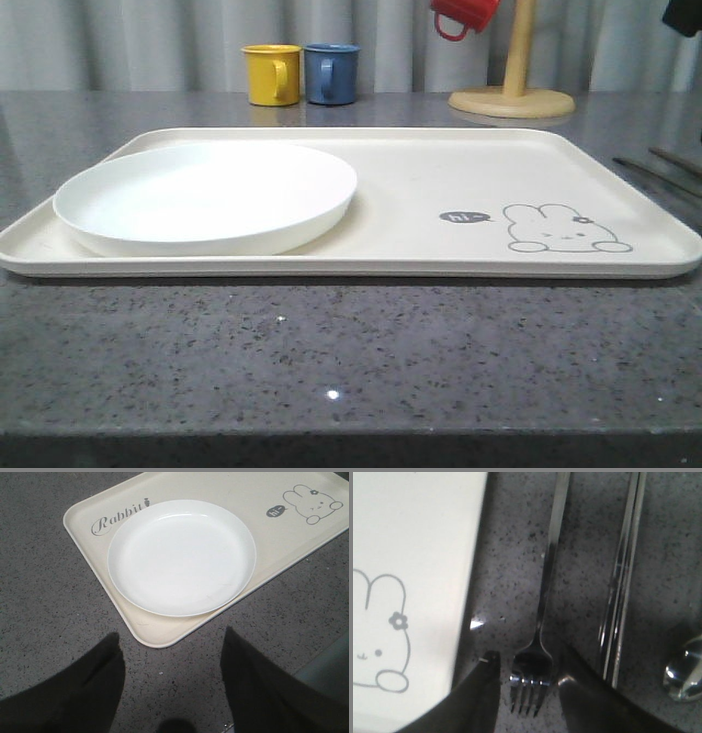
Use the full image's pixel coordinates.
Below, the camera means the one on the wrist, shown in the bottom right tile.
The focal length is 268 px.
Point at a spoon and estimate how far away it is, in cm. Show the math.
Location: (685, 674)
Endpoints: (682, 645), (682, 701)
Apparent size = 701 − 645 = 56 px
True size ≈ 3.6 cm
Depth = focal length × true size ÷ apparent size = 268 × 3.6 ÷ 56 = 17.2 cm
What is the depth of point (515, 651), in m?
0.17
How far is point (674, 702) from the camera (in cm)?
17.3
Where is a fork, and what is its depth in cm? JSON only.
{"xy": [533, 660], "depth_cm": 16.6}
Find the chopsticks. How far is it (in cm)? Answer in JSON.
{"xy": [623, 580], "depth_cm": 16.9}
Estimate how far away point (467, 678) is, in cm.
8.7
